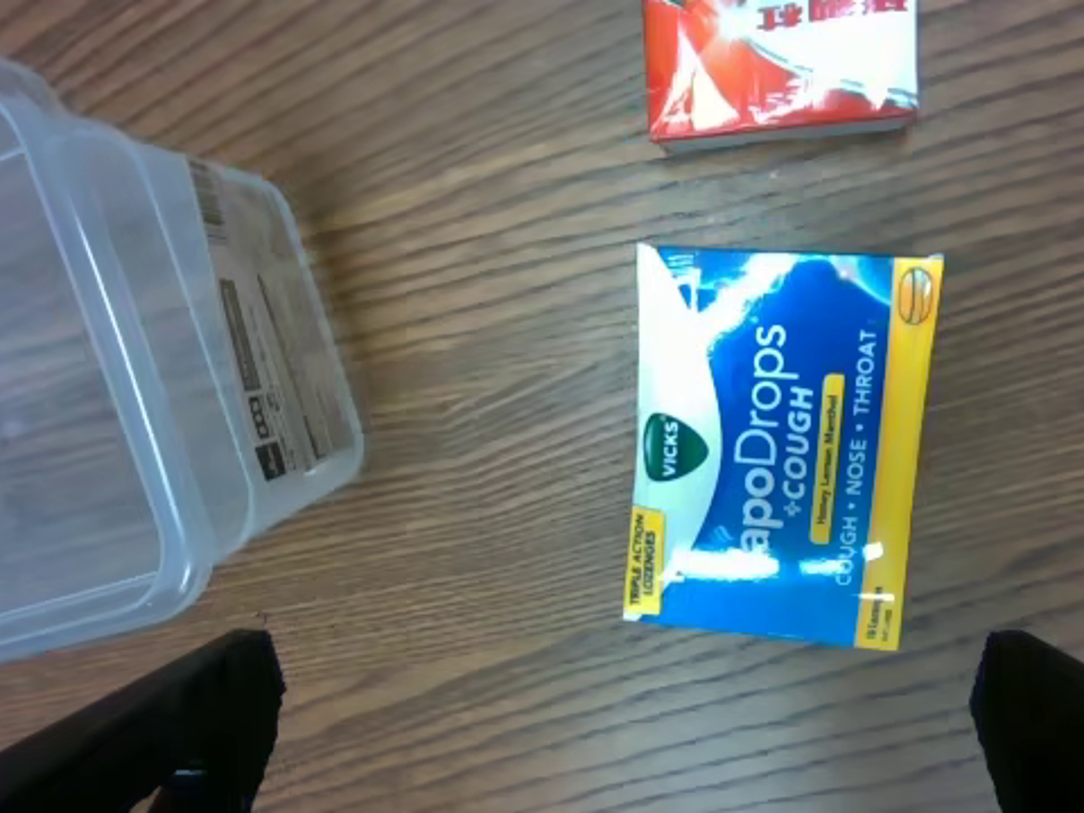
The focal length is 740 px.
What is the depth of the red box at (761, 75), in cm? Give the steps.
Physical size ~ 6.9 cm
Opposite edges: (647, 75), (915, 75)
Size in pixels = 915 - 647 = 268 px
Depth = focal length * physical size / size in pixels = 740 * 6.9 / 268 = 19.1 cm
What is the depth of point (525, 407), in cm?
25.0
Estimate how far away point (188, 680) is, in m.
0.079
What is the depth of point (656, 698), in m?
0.257
